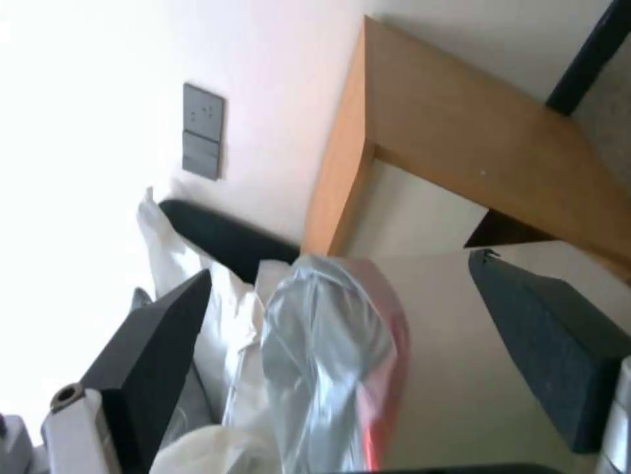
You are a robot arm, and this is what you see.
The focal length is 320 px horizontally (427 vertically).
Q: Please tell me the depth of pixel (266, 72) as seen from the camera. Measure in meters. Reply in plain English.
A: Estimated at 0.667 m.
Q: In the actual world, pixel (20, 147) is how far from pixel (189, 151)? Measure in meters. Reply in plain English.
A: It comes to 0.460 m.
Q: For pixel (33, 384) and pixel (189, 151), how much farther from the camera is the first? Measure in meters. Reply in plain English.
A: My estimate is 0.770 m.
